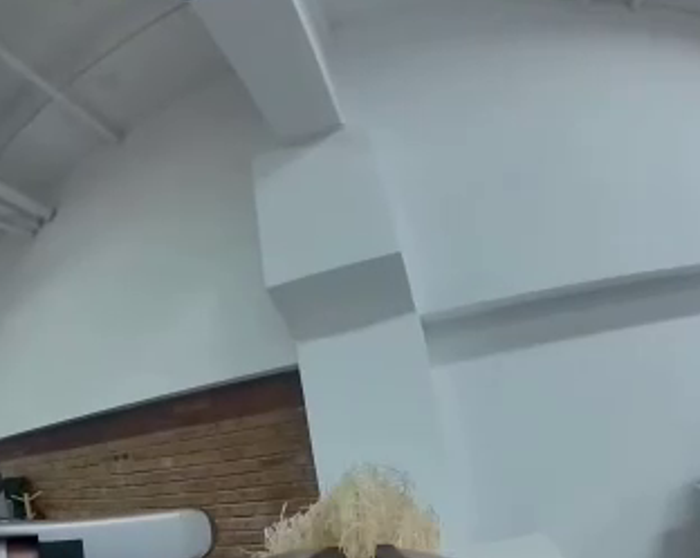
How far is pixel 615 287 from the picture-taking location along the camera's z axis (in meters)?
1.017

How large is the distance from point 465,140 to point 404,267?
0.604m

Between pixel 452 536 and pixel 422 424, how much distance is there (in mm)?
334

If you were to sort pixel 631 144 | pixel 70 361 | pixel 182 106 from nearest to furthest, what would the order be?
pixel 631 144 < pixel 70 361 < pixel 182 106

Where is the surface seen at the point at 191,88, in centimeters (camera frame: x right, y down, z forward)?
(-84.7, -108.1, 176.7)

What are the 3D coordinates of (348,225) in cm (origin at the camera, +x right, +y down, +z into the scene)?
(-0.3, -15.0, 96.7)

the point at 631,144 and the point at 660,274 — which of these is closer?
the point at 660,274

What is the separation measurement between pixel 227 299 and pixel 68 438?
1261 mm

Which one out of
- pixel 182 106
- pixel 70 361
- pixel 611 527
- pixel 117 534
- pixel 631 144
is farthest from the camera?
pixel 182 106

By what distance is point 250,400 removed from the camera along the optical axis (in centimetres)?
118.8

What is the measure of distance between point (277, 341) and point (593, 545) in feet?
4.192

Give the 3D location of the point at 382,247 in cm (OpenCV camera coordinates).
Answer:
(8.5, -8.4, 91.7)

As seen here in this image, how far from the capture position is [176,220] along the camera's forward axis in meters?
1.421

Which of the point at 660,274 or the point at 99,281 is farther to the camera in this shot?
the point at 99,281

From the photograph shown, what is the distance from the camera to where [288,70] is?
0.917m

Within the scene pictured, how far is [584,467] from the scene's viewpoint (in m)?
0.826

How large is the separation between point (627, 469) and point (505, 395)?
496mm

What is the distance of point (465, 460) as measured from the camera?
0.929m

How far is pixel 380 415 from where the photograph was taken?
0.894m

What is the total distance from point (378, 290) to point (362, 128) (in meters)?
0.531

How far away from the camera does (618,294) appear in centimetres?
100.7

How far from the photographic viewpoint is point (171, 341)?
1.215m

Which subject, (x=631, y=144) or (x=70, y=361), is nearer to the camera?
(x=631, y=144)
